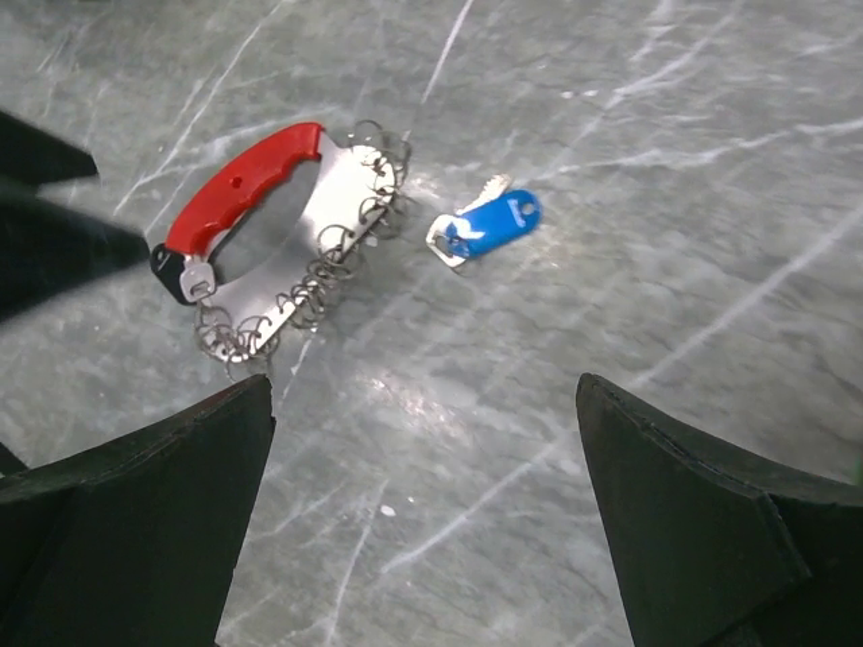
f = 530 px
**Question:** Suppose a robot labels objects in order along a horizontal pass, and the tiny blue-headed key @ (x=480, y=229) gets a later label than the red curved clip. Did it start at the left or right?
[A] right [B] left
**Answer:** B

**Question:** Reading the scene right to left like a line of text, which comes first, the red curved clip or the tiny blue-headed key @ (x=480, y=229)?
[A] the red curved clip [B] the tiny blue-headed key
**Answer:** B

